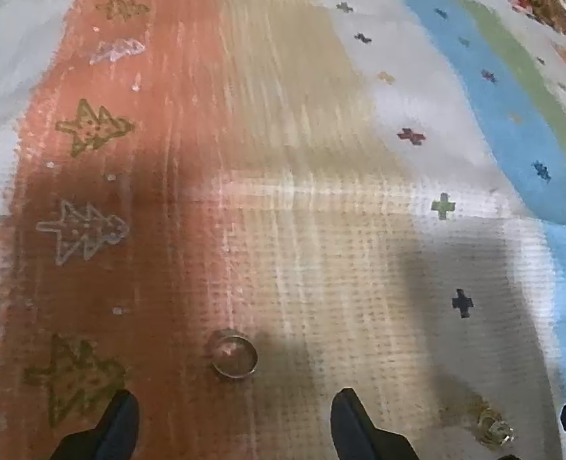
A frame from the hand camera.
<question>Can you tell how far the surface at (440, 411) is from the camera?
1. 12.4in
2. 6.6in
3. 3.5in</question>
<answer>2</answer>
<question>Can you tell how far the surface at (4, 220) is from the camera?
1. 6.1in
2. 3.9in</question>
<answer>1</answer>
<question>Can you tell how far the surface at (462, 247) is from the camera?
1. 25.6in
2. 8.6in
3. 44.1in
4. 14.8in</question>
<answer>2</answer>
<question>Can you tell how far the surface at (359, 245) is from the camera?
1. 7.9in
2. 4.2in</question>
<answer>1</answer>
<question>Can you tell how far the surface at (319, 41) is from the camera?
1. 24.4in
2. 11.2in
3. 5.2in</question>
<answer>2</answer>
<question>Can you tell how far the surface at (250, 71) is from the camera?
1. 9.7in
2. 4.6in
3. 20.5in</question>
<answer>1</answer>
